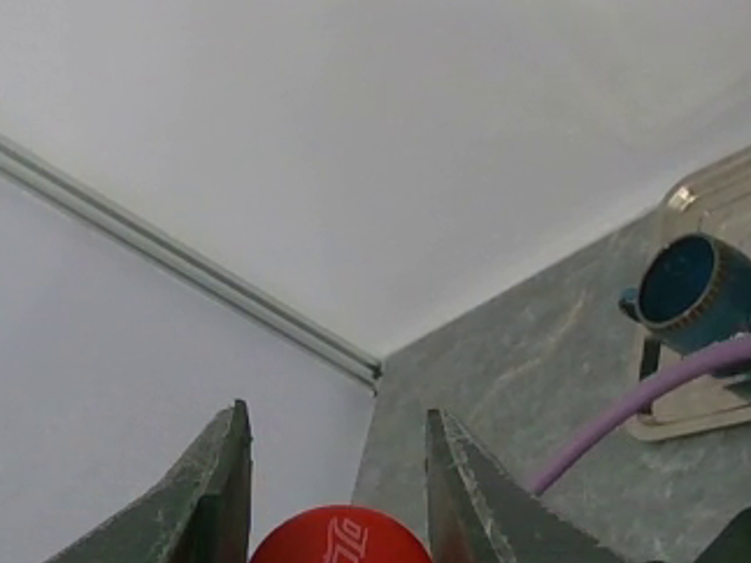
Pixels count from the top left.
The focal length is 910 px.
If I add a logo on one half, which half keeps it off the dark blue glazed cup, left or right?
Left

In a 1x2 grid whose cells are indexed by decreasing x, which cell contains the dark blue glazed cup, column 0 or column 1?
Column 0

